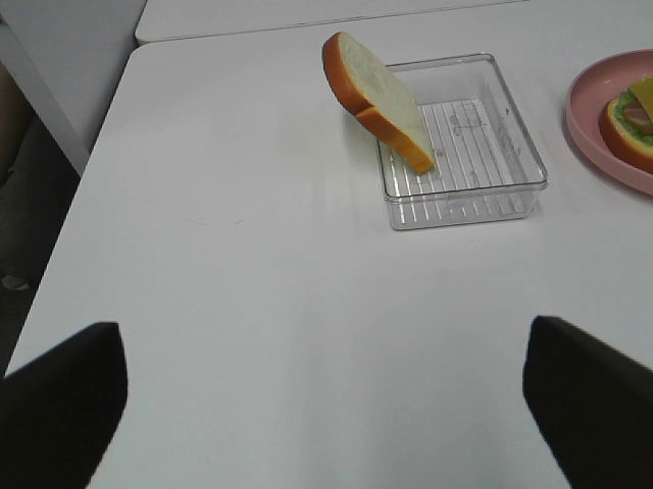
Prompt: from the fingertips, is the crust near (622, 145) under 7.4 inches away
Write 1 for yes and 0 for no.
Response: 0

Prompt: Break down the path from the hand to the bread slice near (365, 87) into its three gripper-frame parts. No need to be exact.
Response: 2 inches to the right; 1 inch up; 14 inches forward

